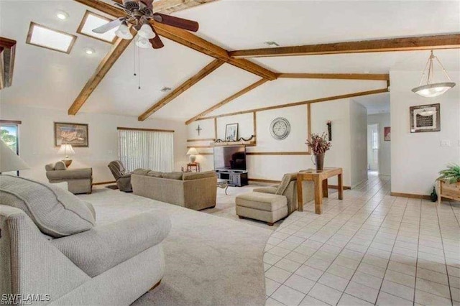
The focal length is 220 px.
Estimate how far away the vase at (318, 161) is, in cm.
416.8
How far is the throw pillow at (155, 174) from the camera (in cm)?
509.8
